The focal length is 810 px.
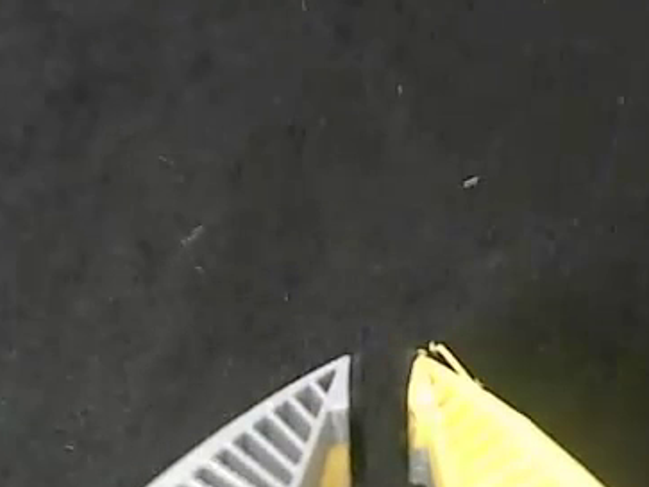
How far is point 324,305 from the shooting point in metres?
0.179

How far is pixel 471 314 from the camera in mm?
178

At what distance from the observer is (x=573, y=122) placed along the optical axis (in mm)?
182

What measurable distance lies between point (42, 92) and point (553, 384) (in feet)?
0.426

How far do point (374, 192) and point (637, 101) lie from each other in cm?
6.4

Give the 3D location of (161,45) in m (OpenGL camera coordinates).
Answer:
(-0.036, 0.044, -0.187)

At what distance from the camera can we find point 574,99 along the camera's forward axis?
0.601 ft

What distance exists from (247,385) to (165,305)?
25mm

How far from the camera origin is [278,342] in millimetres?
179

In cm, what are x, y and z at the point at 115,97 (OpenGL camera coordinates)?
(-4.6, 3.2, -18.6)

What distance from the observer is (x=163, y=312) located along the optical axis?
0.592 feet

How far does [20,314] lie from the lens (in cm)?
18.2

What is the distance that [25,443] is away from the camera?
17.8 cm

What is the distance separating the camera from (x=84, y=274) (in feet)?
0.597

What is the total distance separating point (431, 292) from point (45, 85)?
0.097 m

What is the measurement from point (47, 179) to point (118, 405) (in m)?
0.051

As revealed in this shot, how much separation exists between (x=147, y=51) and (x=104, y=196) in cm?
3.4

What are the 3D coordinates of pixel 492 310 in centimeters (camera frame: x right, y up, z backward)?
(3.7, -1.5, -17.8)
